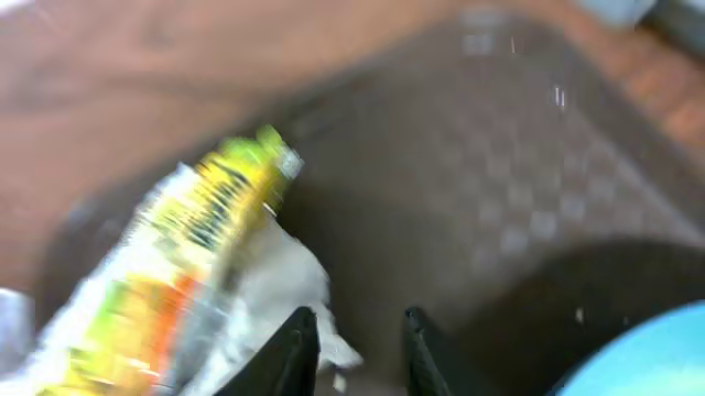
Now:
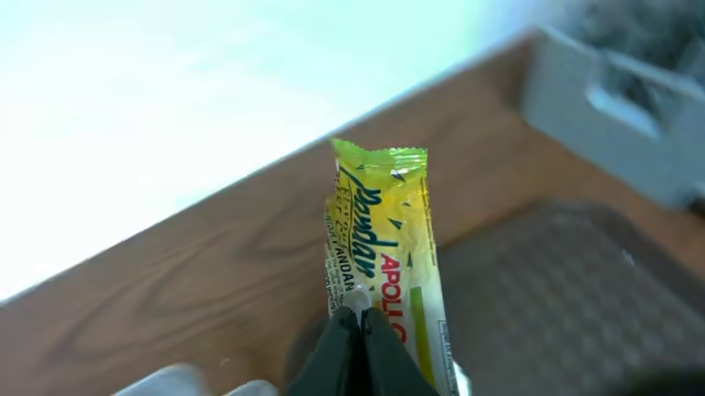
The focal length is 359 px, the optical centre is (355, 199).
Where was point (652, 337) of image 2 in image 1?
[576, 195]
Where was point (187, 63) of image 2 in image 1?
out of view
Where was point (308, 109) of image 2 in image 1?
out of view
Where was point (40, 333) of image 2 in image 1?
out of view
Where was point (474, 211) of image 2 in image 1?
[360, 34]
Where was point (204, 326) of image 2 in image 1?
out of view
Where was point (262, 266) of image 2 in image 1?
[35, 118]
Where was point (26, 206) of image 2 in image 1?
out of view
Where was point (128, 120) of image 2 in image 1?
out of view
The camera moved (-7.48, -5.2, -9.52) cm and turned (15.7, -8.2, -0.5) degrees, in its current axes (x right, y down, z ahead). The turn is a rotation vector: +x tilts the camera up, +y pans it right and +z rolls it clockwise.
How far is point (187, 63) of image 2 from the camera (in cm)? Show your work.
In image 1: out of view, so can't triangulate
Estimated depth ~ 31.1 cm
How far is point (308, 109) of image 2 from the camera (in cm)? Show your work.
In image 1: out of view, so can't triangulate
Estimated depth ~ 39.7 cm
